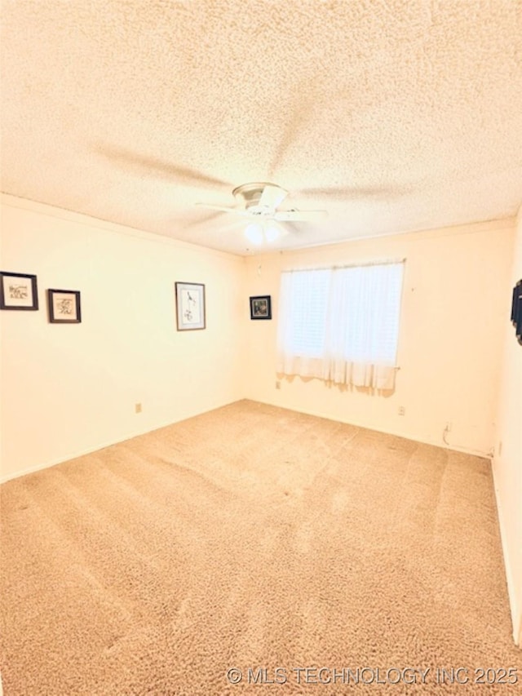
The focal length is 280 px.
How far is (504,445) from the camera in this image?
82.8 inches

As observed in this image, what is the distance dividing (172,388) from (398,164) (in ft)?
10.4

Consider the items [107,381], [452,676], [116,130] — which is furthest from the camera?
[107,381]

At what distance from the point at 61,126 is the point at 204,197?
101 centimetres

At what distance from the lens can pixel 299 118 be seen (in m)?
1.30

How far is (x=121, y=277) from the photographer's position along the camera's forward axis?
2.99m

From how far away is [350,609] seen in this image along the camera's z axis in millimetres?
1322

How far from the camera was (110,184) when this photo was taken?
2031 millimetres

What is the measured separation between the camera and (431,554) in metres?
1.64

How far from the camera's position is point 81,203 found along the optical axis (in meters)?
2.40

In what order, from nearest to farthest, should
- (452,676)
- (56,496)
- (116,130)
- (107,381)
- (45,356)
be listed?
1. (452,676)
2. (116,130)
3. (56,496)
4. (45,356)
5. (107,381)

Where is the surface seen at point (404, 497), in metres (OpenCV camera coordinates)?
(1.09, 1.14, 2.15)

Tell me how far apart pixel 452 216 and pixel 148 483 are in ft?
11.6

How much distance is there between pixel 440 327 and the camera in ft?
9.67

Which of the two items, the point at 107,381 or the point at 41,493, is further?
the point at 107,381

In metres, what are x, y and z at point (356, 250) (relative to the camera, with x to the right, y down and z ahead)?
(1.16, -1.20, 3.44)

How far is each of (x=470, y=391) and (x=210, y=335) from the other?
314 cm

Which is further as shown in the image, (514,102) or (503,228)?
(503,228)

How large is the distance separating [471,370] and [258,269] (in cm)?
298

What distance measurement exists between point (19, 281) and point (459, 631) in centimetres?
354

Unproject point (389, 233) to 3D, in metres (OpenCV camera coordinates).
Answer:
(1.44, -1.28, 3.15)

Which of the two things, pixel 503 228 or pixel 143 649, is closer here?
pixel 143 649

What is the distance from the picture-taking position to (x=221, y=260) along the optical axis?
410 cm
